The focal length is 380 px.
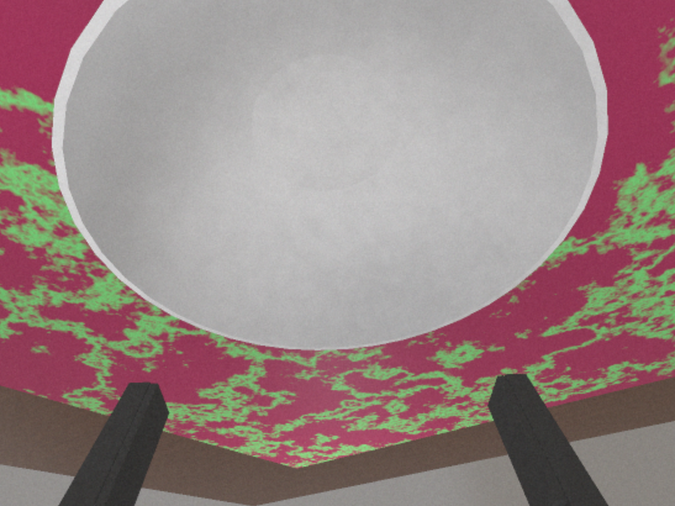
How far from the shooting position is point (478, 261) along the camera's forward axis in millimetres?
206

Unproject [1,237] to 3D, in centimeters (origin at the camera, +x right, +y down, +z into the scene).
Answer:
(-22.9, -1.1, 25.2)

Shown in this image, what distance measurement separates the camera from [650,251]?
0.999 feet

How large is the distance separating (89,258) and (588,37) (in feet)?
1.010

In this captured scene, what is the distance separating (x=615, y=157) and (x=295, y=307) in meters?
0.216

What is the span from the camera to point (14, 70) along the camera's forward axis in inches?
6.85

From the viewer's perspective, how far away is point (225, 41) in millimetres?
154

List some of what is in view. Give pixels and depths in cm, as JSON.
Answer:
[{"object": "bowl", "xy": [328, 137], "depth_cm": 20.7}]

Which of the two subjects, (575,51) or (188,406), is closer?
(575,51)

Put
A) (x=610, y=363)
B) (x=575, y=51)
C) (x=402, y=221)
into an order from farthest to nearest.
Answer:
(x=610, y=363) > (x=402, y=221) > (x=575, y=51)

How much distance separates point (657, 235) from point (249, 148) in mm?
304

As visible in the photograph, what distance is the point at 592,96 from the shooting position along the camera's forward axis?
0.118 metres

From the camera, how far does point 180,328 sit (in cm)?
34.9

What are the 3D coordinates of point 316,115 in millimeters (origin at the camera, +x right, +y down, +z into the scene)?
(-11, -72, 197)

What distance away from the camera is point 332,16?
0.515 feet

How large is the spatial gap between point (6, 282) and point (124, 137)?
227 mm

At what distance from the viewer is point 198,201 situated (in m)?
0.203
